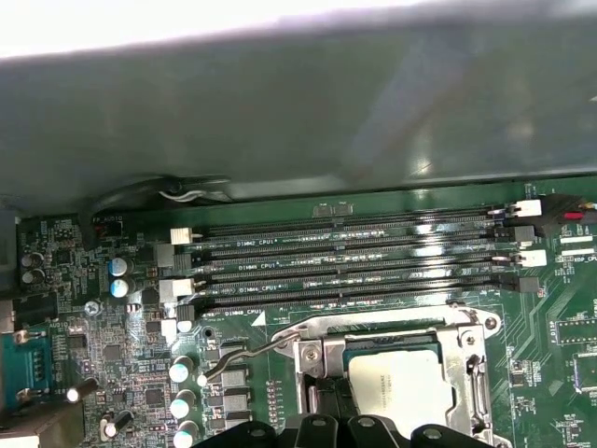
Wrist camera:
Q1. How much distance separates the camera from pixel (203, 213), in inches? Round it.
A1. Depth: 6 inches.

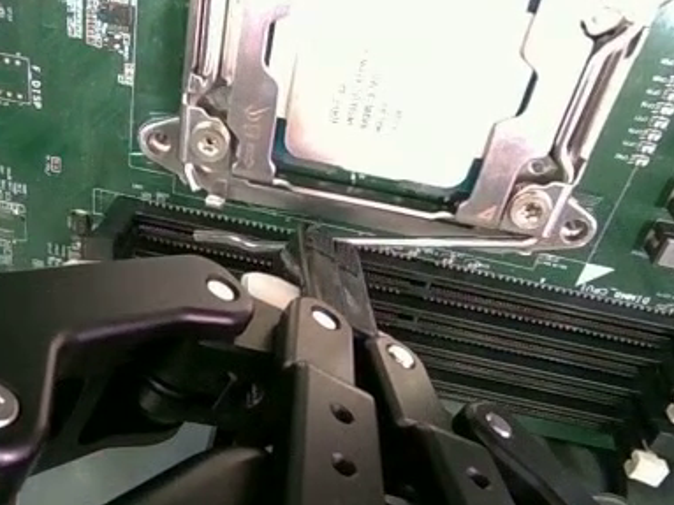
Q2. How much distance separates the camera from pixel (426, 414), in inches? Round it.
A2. Depth: 4 inches.

